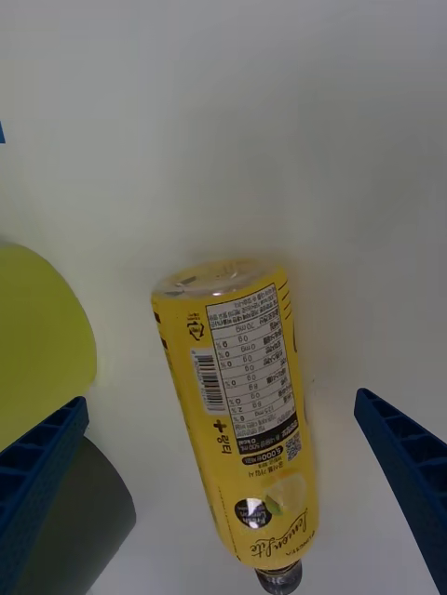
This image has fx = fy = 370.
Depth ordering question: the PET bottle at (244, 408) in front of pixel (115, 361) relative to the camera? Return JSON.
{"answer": true}
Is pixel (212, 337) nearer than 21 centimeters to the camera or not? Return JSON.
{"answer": true}
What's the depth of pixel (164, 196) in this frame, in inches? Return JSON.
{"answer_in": 8.3}
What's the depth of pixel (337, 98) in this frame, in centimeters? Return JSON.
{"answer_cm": 14.4}
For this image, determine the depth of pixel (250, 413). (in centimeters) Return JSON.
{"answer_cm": 15.8}
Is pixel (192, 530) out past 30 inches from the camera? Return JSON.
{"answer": false}
